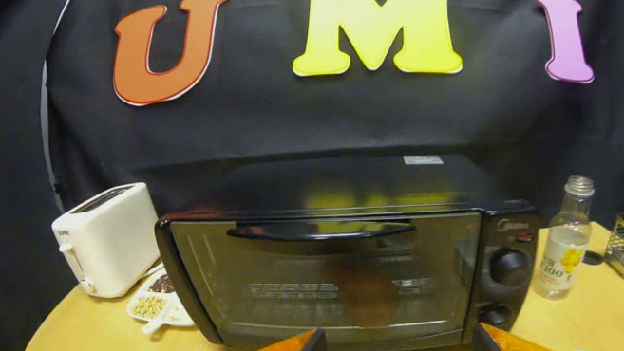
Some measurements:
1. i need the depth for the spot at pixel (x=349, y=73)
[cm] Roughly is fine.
Roughly 55 centimeters.
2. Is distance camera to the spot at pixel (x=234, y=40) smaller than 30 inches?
Yep
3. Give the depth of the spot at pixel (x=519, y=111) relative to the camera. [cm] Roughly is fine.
Around 53 centimeters.
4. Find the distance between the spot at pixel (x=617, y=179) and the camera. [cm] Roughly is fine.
The camera is 51 centimeters from the spot at pixel (x=617, y=179).
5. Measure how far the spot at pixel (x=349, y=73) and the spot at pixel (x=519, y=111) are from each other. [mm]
Best guess: 370 millimeters.
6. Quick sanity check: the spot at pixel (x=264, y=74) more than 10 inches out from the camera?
Yep
